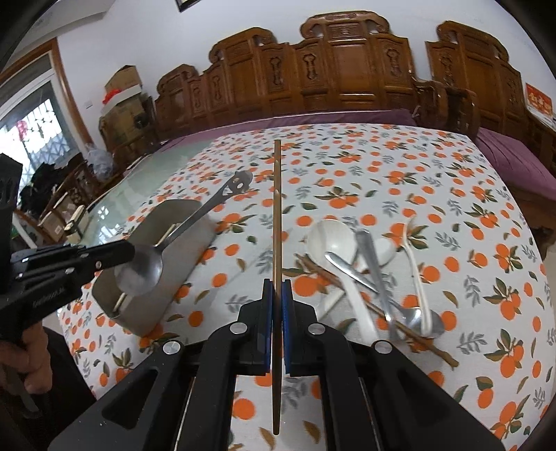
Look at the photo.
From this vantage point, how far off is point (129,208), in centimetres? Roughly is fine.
Around 53 centimeters.
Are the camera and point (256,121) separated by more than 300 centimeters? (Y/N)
N.
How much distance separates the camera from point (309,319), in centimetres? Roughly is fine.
Around 9 centimeters.
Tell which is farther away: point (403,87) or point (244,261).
Point (403,87).
